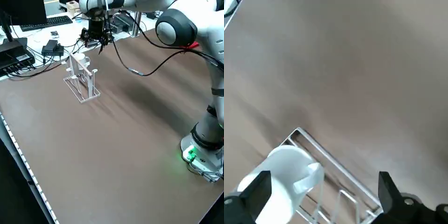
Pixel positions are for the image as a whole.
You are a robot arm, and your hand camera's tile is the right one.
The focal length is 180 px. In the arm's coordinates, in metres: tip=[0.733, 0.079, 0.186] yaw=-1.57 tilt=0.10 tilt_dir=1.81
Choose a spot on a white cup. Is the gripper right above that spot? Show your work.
White cup: pixel (285, 180)
Where the gripper would land: (341, 127)
Offset right in the picture ≈ -0.046 m
Offset up in the picture ≈ -0.021 m
Picture right, in the arm's axes = (cos(yaw), sin(yaw)) = (cos(-1.57), sin(-1.57)) = (0.001, -1.000)
Picture up, in the arm's axes = (-sin(yaw), cos(yaw)) = (1.000, 0.001)
Move = offset right * picture right + offset up * picture up = -0.046 * (0.001, -1.000) + (-0.021) * (1.000, 0.001) = (-0.021, 0.046) m
Goal = tip + move = (0.733, 0.079) + (-0.021, 0.046) = (0.712, 0.125) m
Length of the move = sqrt((-0.021)^2 + 0.046^2) = 0.051 m
Lined up (within 0.02 m)? 0.051 >= 0.02, so no
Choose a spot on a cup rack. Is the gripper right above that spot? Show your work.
Cup rack: pixel (350, 196)
Where the gripper would land: (341, 127)
Offset right in the picture ≈ 0.017 m
Offset up in the picture ≈ -0.137 m
Picture right, in the arm's axes = (cos(yaw), sin(yaw)) = (cos(-1.57), sin(-1.57)) = (0.001, -1.000)
Picture up, in the arm's axes = (-sin(yaw), cos(yaw)) = (1.000, 0.001)
Move = offset right * picture right + offset up * picture up = 0.017 * (0.001, -1.000) + (-0.137) * (1.000, 0.001) = (-0.137, -0.017) m
Goal = tip + move = (0.733, 0.079) + (-0.137, -0.017) = (0.596, 0.062) m
Length of the move = sqrt((-0.137)^2 + (-0.017)^2) = 0.138 m
Lined up (within 0.02 m)? 0.138 >= 0.02, so no
